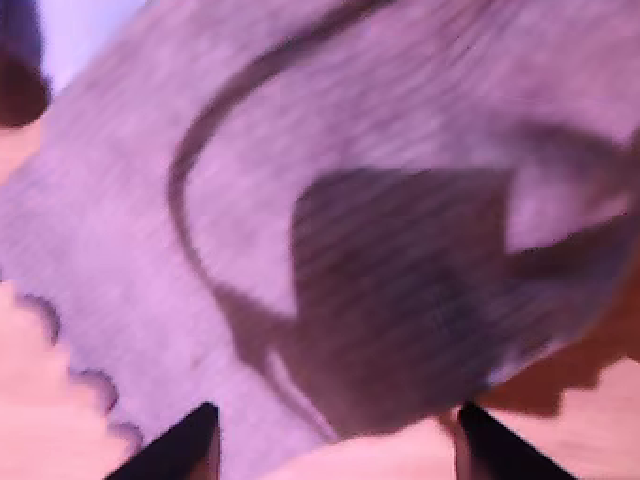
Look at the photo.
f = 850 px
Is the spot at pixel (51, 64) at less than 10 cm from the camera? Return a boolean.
false

